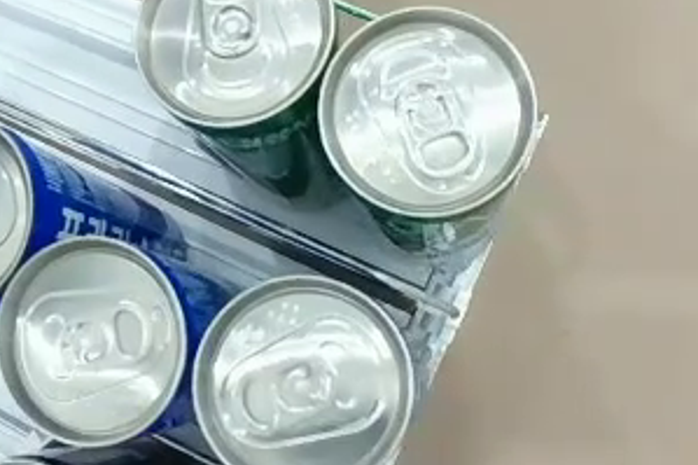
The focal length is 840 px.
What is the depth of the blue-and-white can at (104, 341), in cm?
21.2
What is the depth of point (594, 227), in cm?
33.1
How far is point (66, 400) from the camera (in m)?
0.20
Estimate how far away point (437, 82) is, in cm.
19.9
